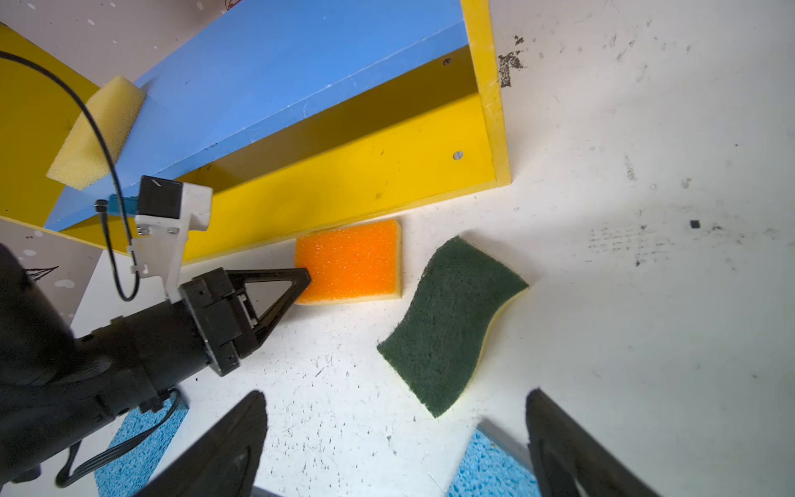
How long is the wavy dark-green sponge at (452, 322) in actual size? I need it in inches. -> about 4.4 in
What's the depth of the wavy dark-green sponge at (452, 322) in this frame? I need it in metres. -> about 0.210 m
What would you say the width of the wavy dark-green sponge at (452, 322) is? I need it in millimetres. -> about 62 mm
